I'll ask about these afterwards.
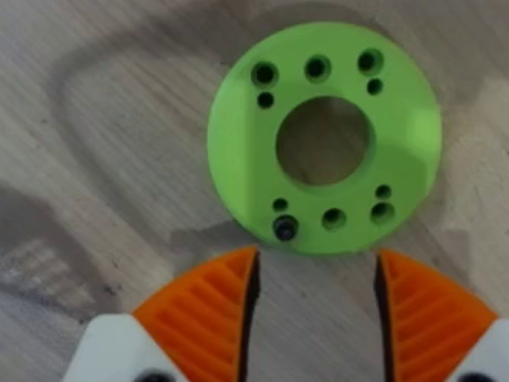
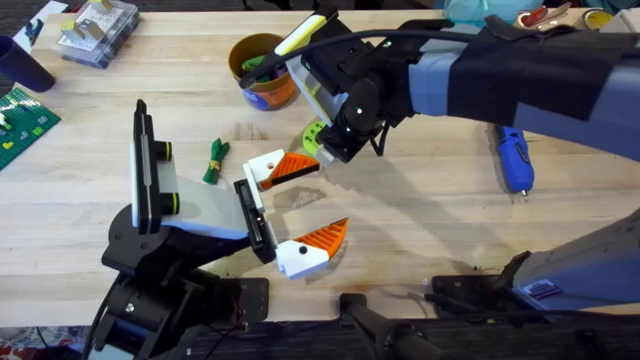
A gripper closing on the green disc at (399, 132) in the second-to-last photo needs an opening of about 9 centimeters.
